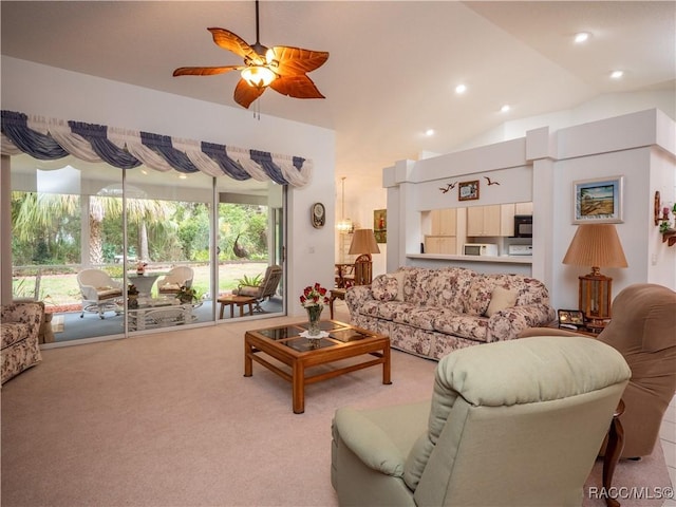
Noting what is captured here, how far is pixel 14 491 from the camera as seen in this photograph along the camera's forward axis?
183 centimetres

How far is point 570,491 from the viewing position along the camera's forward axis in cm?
130

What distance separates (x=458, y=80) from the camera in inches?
206

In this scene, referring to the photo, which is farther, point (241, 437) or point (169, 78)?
point (169, 78)

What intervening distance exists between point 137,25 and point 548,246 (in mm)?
4774

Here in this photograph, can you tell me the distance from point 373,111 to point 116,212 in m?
3.92

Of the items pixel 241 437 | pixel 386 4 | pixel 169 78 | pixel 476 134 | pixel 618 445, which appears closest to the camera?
pixel 618 445

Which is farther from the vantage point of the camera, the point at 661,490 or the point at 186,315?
the point at 186,315

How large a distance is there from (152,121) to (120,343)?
2791 millimetres

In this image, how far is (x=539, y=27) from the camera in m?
4.04

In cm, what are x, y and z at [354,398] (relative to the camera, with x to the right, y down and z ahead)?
(13, 113, 294)

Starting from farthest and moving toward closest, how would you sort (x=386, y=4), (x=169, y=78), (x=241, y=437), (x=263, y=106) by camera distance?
(x=263, y=106), (x=169, y=78), (x=386, y=4), (x=241, y=437)

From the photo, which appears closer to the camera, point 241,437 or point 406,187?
point 241,437

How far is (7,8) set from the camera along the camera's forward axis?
3.31 metres

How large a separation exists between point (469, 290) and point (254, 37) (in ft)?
11.8

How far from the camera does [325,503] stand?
1779 mm

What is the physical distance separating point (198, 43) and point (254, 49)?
5.69 ft

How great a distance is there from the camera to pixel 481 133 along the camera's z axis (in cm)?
720

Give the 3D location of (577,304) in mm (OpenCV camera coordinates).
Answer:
(2599, 557, 4109)

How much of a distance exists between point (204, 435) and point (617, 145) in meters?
4.43

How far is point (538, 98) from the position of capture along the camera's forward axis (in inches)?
233

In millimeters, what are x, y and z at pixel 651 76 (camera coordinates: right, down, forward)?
(4056, -2291, 4898)

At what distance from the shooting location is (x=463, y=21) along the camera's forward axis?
3.99m
